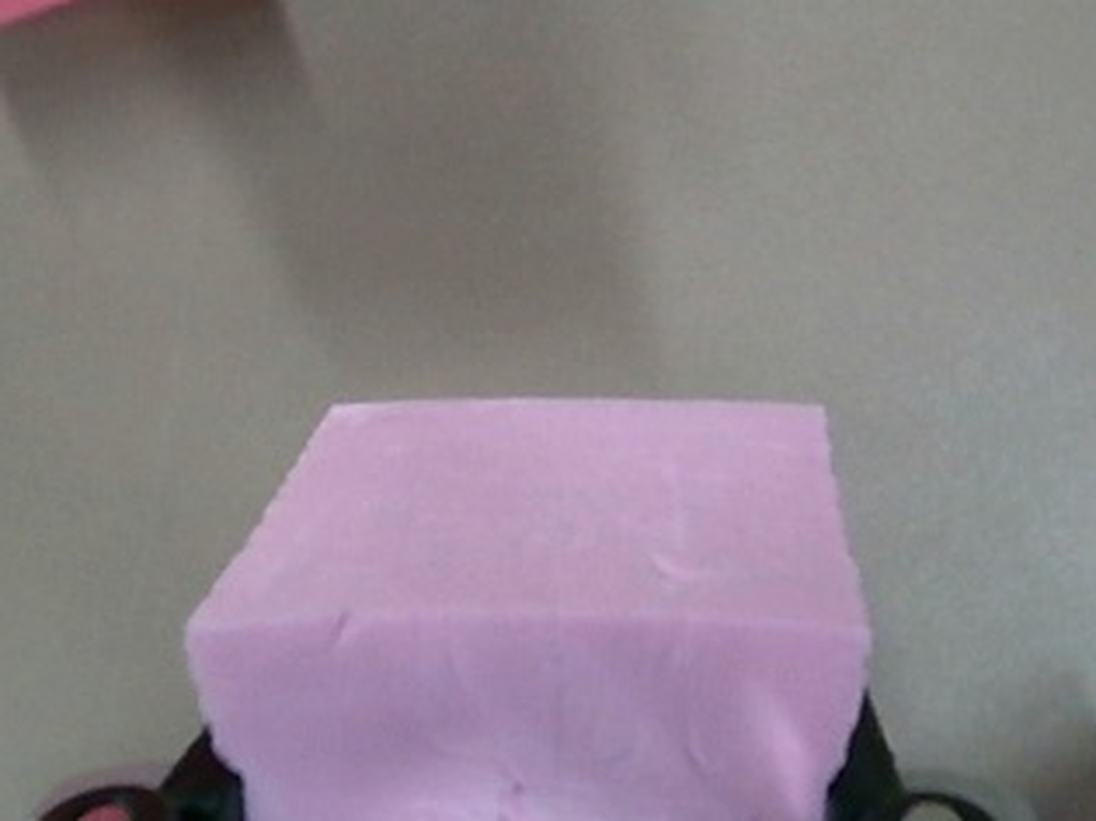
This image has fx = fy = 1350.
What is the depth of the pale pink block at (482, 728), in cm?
12.1
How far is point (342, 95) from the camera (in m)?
0.277
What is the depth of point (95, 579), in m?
0.296
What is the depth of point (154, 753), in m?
0.303
